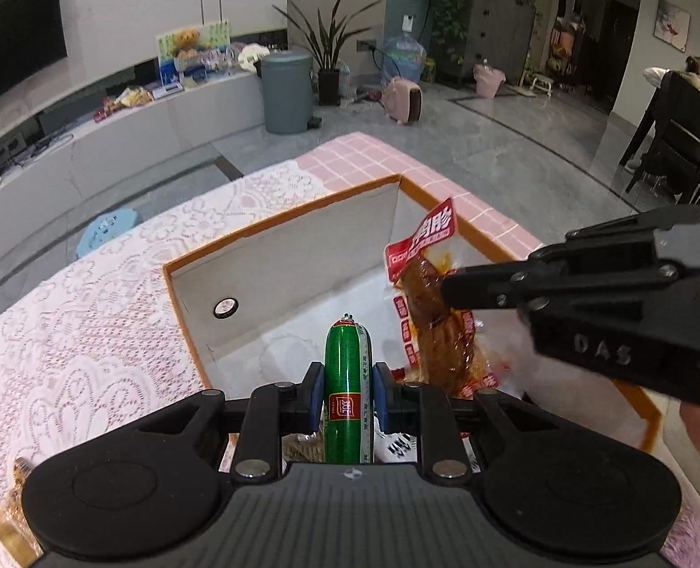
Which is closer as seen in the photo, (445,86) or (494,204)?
(494,204)

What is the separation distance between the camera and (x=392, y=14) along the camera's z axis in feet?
5.556

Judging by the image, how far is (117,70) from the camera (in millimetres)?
1045

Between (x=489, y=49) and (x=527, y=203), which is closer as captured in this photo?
(x=527, y=203)

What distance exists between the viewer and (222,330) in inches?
10.49

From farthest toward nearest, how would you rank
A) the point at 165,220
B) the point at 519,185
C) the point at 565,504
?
the point at 519,185 > the point at 165,220 > the point at 565,504

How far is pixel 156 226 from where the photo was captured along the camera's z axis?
38.7cm

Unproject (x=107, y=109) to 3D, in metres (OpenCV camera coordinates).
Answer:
(-1.121, -0.817, 1.083)

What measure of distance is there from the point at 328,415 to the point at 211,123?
5.294 feet

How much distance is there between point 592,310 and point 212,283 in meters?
0.229

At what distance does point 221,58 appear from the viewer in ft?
4.169

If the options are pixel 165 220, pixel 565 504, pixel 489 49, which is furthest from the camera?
pixel 489 49

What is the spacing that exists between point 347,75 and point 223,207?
5.732 ft

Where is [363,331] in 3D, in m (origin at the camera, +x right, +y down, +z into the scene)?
(0.006, 0.022, 0.149)

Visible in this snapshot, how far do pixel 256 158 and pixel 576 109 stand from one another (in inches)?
125.20

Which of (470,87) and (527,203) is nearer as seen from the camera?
(527,203)

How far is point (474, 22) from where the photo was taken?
1.747m

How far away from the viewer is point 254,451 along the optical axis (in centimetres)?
6.6

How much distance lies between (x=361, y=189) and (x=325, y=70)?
5.733 ft

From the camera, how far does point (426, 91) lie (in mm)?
2057

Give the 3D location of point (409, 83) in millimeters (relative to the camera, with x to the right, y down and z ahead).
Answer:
(300, -1021, 1460)

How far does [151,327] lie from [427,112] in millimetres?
1915

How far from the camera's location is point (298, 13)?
137.7 cm
